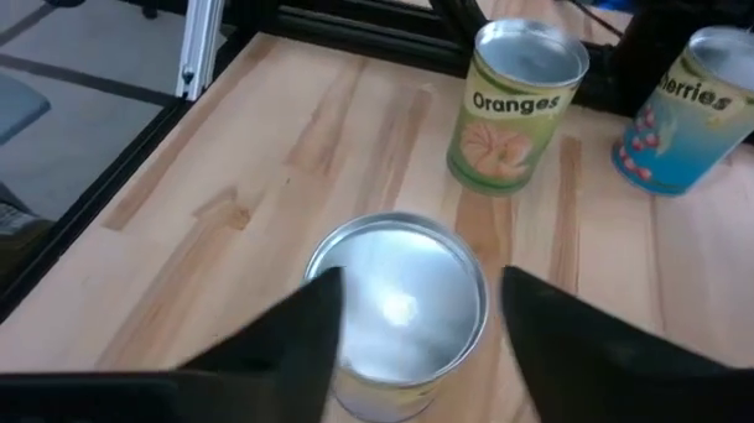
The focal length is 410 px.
> Suppose the silver lid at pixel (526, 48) were carried across to the other side of the gripper. Would the gripper then be to the right of it, as the camera sees it?
yes
> Rotate the picture 90 degrees anticlockwise: which edge, top or bottom, is the silver lid now closer to?
top
